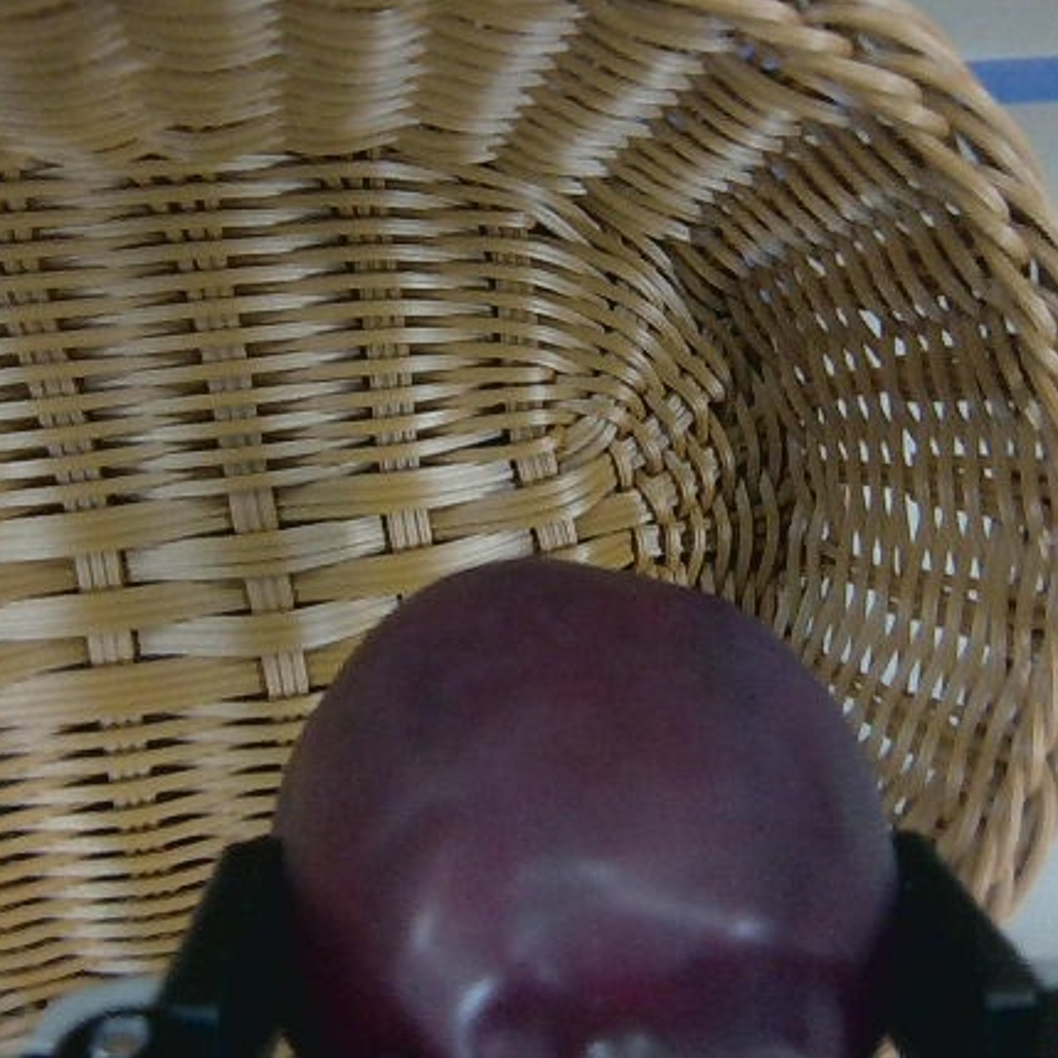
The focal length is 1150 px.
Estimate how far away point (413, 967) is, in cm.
12.5
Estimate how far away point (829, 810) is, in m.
0.136
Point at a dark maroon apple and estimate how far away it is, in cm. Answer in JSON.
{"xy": [580, 822], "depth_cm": 12.8}
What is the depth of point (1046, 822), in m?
0.224
